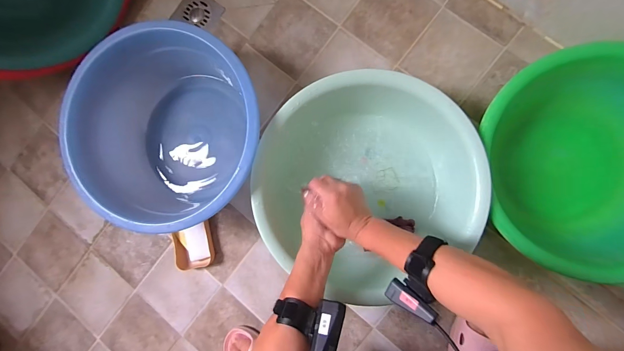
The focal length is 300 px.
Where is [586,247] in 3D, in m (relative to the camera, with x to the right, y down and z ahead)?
(0.487, 0.128, 0.526)

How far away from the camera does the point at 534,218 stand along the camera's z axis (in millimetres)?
580

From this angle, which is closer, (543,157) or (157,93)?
(543,157)

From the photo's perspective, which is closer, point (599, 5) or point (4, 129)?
point (599, 5)

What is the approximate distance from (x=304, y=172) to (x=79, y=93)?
0.43 metres

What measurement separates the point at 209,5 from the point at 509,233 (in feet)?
2.49

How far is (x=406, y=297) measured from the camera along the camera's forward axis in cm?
38.8

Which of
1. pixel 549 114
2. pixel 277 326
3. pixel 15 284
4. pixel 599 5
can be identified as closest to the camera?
pixel 277 326

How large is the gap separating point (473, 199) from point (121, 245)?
29.19 inches

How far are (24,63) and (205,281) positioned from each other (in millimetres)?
749

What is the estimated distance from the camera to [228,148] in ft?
2.30

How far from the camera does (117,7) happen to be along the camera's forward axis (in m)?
0.69

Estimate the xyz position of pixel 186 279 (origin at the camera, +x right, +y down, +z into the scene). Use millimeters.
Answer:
(-277, 230, 657)

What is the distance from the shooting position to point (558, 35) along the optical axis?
0.55 meters

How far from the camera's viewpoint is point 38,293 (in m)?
0.73

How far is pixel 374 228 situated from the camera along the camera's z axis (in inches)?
17.42

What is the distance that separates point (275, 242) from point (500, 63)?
1.813 feet

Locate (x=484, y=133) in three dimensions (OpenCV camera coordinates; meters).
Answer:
(0.278, -0.067, 0.478)

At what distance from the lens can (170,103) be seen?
25.86 inches

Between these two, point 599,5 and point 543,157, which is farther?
point 543,157

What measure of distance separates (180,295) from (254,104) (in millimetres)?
461

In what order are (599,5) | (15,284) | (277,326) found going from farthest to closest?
(15,284) → (599,5) → (277,326)

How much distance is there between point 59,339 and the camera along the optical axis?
2.302 feet
